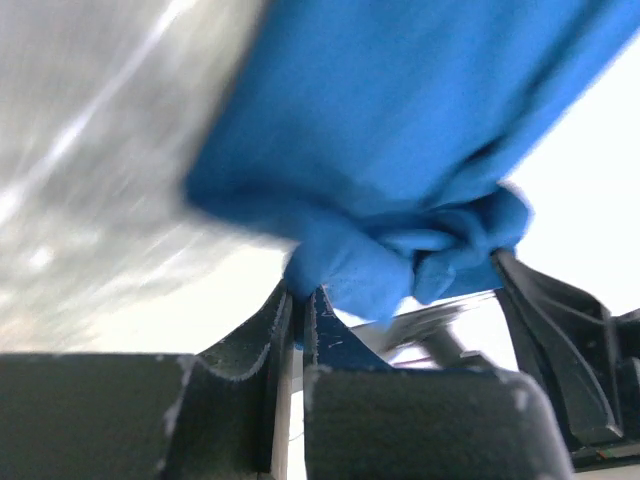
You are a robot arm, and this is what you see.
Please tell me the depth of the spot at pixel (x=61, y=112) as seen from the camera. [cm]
9.7 centimeters.
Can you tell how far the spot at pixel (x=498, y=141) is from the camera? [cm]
23.3 centimeters.
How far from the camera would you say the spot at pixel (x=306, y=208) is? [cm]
18.3 centimeters.
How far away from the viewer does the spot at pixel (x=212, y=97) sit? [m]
0.117 meters.
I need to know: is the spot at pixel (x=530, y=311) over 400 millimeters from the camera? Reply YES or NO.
NO.
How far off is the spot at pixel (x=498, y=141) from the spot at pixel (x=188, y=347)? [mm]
221 millimeters.
